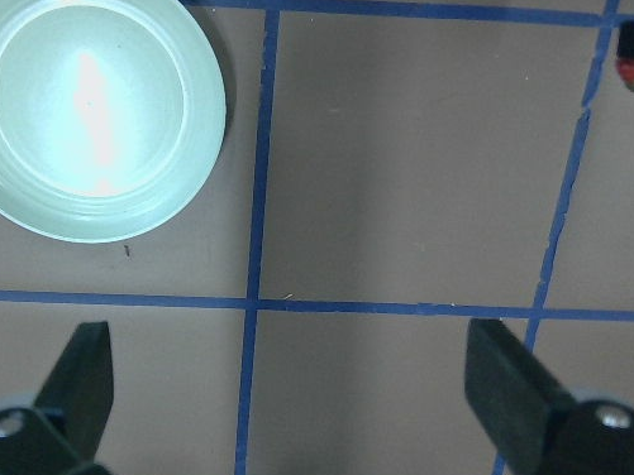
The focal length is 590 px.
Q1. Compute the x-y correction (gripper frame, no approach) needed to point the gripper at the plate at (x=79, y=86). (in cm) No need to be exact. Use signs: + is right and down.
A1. -14, -6

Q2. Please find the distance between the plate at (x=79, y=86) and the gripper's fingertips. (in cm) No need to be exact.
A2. 31

